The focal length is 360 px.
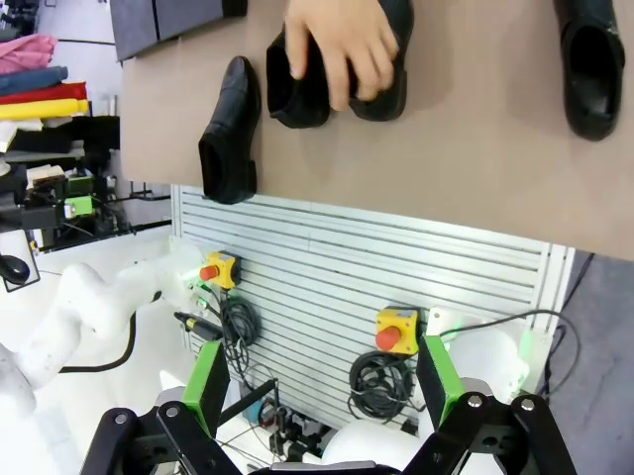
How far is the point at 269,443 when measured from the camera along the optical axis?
86.8cm

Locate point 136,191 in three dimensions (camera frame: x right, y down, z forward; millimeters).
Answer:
(-1329, -393, 2407)

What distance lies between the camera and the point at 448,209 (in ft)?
1.567

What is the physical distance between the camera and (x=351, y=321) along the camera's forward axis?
2.558ft

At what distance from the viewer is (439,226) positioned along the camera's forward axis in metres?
0.625

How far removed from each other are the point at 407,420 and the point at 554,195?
580 millimetres

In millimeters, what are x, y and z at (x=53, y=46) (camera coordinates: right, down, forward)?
(-1506, -1140, 1427)

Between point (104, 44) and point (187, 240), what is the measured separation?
9.577 ft

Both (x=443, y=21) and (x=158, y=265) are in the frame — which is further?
(x=158, y=265)

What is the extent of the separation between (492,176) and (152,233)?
117.2 cm

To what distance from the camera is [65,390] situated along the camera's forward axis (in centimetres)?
100.6

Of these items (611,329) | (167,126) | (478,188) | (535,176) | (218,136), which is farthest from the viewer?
(611,329)

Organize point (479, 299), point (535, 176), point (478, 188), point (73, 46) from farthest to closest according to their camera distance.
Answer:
point (73, 46) → point (479, 299) → point (478, 188) → point (535, 176)

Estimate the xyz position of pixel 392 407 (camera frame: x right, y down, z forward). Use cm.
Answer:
(16.6, 35.8, 72.8)

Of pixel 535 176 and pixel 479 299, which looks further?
pixel 479 299

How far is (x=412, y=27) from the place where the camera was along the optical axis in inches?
17.07

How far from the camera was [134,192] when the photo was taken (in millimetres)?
2276

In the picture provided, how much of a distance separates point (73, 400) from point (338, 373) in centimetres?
100.8

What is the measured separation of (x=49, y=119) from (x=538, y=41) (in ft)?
6.732

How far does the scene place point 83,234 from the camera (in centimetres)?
286.1

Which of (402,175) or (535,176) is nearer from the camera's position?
(535,176)

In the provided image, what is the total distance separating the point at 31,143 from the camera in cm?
137.5

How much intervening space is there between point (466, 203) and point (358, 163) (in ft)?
0.572
